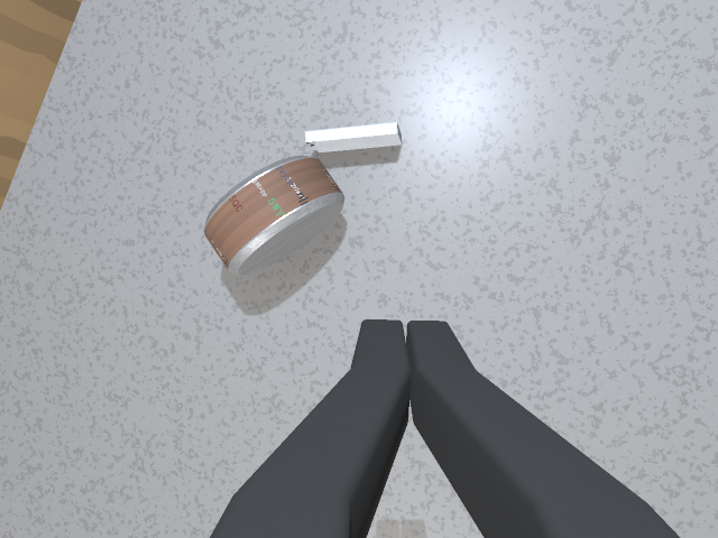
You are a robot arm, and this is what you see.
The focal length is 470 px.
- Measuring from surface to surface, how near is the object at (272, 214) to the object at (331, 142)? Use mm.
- 12 millimeters
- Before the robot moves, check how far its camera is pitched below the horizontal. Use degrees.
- 80 deg
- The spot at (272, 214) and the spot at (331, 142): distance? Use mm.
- 79 millimeters
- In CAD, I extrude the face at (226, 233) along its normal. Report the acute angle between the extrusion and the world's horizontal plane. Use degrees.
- 62 deg
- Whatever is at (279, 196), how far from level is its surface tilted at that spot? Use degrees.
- 25 deg
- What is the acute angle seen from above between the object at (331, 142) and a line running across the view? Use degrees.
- 3 deg
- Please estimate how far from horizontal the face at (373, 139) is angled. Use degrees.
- 88 deg
